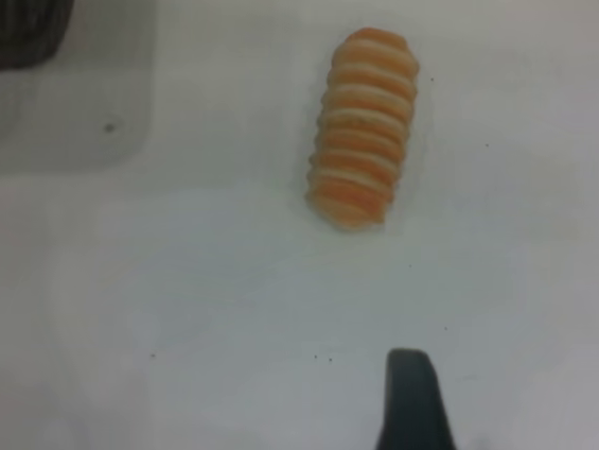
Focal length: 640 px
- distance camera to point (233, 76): 49.4 cm.
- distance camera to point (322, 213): 45.3 cm.
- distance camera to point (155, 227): 45.5 cm.
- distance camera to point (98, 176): 47.0 cm.
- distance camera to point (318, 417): 40.9 cm.
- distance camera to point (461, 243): 44.3 cm.
